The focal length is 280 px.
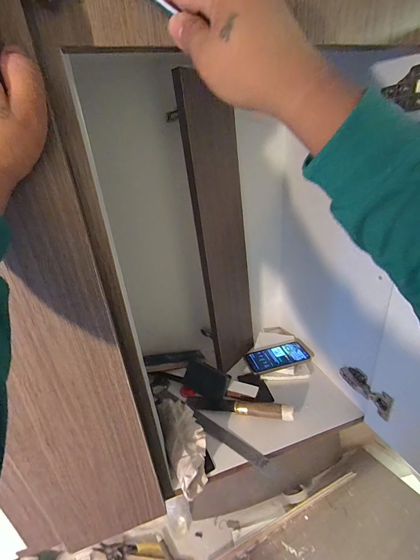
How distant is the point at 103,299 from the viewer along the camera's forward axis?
304mm

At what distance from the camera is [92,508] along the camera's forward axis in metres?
0.417

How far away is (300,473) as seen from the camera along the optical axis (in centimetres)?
101.9

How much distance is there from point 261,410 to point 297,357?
189mm

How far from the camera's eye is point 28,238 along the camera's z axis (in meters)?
0.258

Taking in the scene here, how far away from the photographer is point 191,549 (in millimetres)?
895

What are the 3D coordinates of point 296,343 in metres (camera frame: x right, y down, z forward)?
(0.241, 0.177, 0.770)

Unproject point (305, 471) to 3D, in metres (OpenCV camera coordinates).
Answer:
(0.354, 0.712, 1.021)

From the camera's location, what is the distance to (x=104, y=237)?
30.1cm

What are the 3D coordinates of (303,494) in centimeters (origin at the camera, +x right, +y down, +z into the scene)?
(33.5, 76.8, 98.5)

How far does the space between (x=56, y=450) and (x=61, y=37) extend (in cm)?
44.9

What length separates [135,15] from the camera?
0.791ft

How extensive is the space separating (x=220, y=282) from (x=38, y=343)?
0.438 metres

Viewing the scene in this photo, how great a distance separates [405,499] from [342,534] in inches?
9.63

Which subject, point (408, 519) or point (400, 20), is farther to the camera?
point (408, 519)

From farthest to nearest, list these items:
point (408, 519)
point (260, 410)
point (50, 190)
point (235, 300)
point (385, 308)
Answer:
1. point (408, 519)
2. point (235, 300)
3. point (260, 410)
4. point (385, 308)
5. point (50, 190)

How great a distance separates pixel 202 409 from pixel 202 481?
18.2cm

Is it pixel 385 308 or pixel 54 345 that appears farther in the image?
pixel 385 308

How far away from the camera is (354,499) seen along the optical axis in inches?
36.63

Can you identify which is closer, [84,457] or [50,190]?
[50,190]

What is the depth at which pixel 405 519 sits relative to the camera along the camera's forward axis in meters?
0.859

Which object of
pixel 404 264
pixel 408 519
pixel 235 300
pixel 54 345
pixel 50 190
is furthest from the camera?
pixel 408 519
